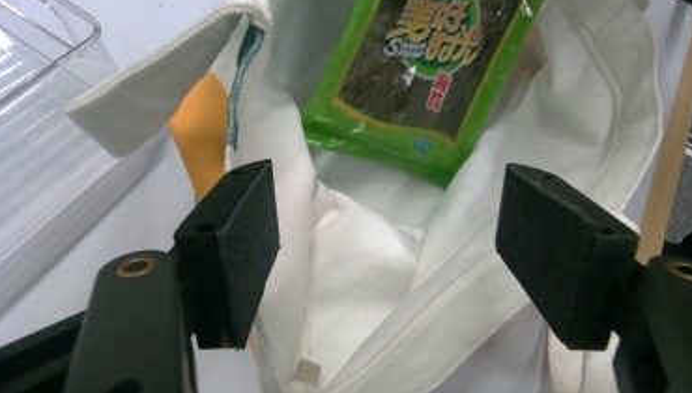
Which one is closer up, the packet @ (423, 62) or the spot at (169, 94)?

The spot at (169, 94)

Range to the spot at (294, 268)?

About 0.154 metres

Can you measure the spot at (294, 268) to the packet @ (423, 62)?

About 0.131 metres

